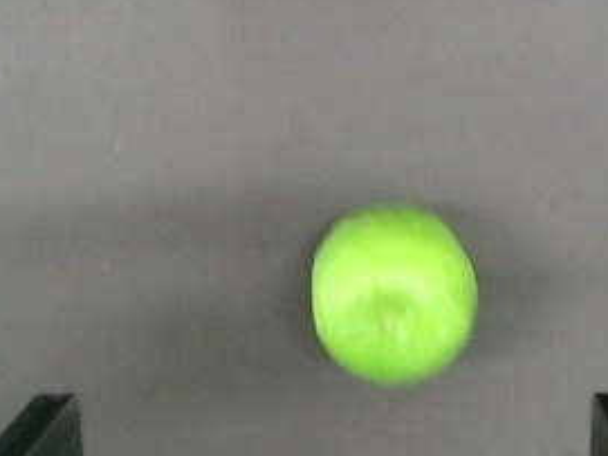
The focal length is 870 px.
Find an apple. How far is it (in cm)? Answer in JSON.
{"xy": [393, 290], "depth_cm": 36.1}
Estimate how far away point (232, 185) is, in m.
0.43
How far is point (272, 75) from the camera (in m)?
0.43
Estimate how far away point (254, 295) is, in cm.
44.2
